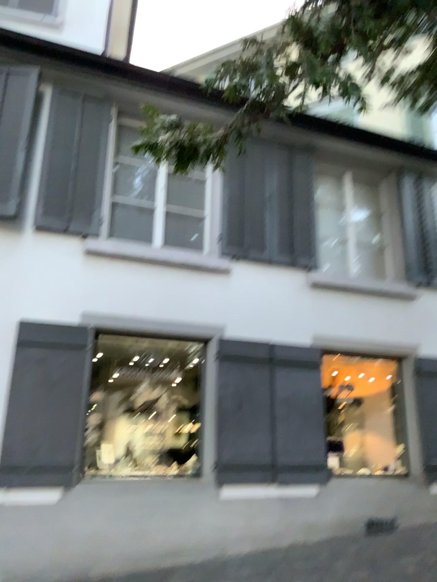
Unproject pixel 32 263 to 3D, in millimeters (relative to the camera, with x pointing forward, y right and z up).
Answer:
(4648, -1776, 202)

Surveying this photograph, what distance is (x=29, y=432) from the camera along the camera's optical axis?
422cm

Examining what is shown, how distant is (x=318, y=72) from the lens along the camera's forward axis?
0.73m

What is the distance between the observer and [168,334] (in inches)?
196

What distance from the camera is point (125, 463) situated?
4.48 meters

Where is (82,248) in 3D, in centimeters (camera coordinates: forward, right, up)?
(485, -135, 37)

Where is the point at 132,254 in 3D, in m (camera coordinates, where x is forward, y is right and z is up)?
(4.94, -0.87, 0.31)

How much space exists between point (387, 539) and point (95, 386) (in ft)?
9.65

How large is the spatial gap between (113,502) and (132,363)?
126 cm

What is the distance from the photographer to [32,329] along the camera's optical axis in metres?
4.45

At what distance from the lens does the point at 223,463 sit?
15.6 ft

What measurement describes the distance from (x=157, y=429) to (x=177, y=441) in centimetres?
23

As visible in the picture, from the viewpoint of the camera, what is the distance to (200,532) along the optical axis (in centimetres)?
448

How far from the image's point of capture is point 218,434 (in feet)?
15.6

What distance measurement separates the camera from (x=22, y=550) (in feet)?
13.0

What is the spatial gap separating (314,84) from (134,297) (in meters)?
4.30
